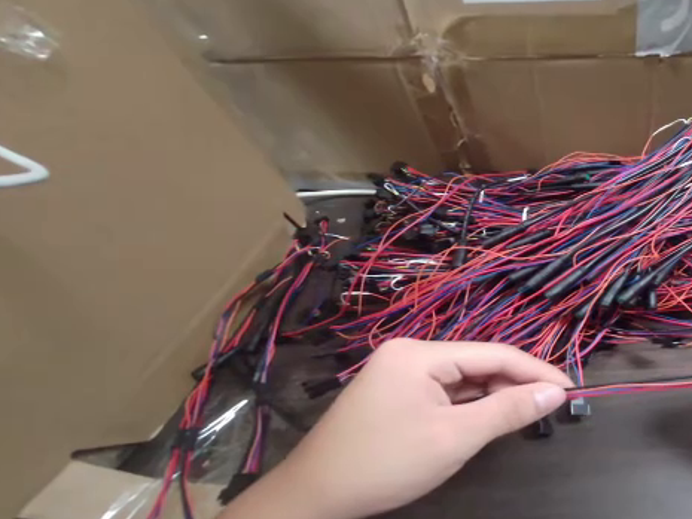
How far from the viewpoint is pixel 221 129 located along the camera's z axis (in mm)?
465

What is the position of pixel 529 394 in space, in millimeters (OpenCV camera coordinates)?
(68, 73, 177)

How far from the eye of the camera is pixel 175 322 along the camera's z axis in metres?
0.39

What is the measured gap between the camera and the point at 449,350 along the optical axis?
0.598 feet

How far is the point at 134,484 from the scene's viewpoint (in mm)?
321

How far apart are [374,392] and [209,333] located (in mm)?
251

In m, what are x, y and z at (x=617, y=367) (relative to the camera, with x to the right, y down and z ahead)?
(0.165, 0.092, 0.264)

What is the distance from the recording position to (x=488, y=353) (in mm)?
184

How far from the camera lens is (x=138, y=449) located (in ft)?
1.16

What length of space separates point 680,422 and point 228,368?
1.017ft

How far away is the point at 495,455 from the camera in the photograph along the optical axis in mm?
248

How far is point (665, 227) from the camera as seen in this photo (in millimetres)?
253

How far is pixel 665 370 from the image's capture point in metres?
0.25

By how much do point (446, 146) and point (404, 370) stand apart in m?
0.37

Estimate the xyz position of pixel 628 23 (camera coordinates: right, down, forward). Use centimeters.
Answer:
(18.9, -22.9, 31.2)
